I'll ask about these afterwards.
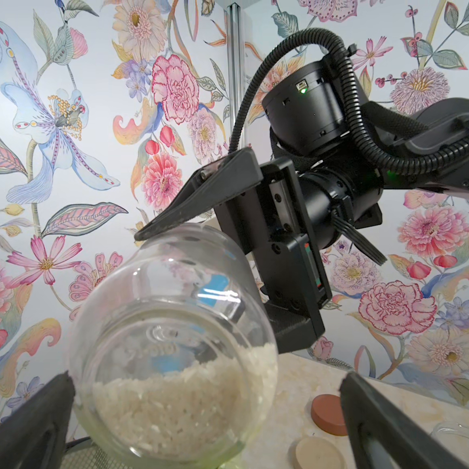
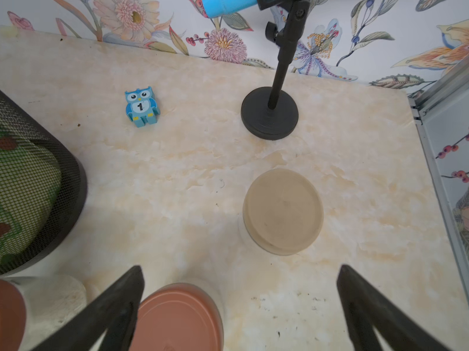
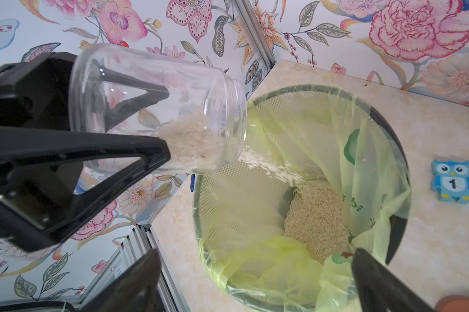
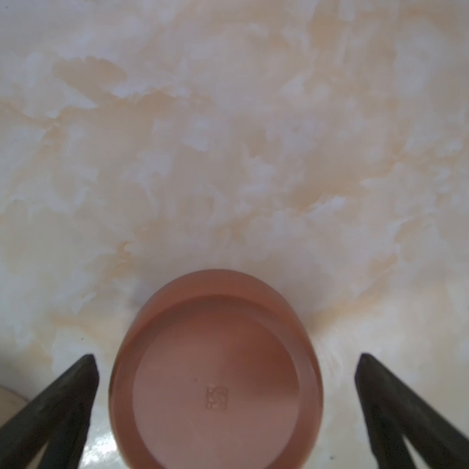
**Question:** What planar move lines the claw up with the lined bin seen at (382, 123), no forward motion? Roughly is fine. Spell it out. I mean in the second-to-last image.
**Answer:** Twelve centimetres right, three centimetres up.

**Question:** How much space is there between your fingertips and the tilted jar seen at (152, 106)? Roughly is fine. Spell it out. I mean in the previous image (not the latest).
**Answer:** Ten centimetres.

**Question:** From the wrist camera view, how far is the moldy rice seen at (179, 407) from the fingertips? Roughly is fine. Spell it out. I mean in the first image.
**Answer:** One centimetre.

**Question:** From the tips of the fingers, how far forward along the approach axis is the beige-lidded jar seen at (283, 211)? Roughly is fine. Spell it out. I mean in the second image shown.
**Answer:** Ten centimetres.

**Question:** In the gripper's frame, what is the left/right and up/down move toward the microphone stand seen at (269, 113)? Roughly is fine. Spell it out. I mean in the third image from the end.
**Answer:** Five centimetres right, one centimetre up.

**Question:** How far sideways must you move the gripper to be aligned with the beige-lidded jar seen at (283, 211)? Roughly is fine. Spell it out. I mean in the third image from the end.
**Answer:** Four centimetres right.

